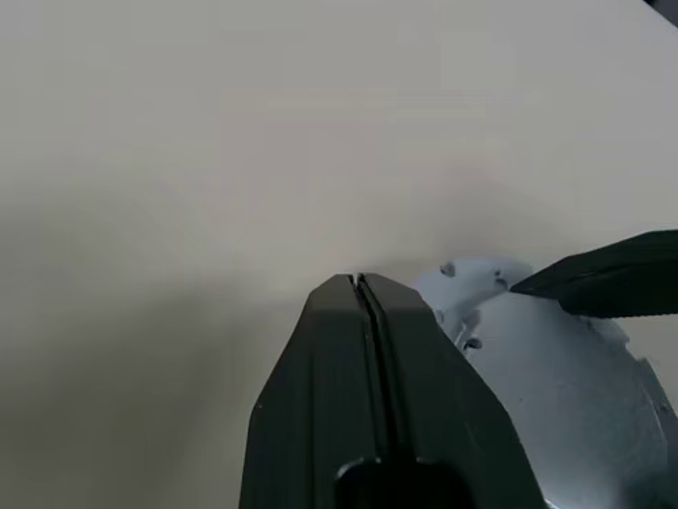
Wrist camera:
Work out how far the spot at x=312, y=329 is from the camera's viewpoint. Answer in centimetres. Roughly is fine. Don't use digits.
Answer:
seven centimetres
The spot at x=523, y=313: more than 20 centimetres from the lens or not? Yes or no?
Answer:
no
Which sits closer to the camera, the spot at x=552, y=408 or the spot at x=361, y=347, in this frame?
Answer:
the spot at x=361, y=347
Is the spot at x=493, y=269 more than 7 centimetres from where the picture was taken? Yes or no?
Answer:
yes
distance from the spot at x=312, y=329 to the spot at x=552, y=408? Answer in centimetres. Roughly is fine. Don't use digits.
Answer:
eight centimetres
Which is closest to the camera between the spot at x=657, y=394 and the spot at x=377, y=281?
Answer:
the spot at x=377, y=281
